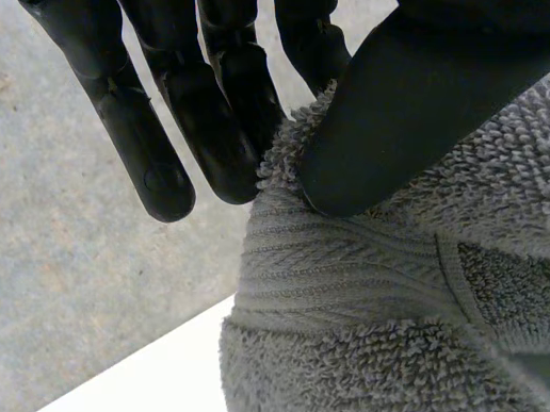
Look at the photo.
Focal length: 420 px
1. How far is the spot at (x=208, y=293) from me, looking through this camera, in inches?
25.6 inches
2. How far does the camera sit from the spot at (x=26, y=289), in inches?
22.5 inches
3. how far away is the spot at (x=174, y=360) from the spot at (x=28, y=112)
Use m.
0.380 metres
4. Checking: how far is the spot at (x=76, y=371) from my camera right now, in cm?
59.4 centimetres
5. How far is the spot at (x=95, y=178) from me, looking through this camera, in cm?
59.4 centimetres
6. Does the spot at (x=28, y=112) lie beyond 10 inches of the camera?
yep
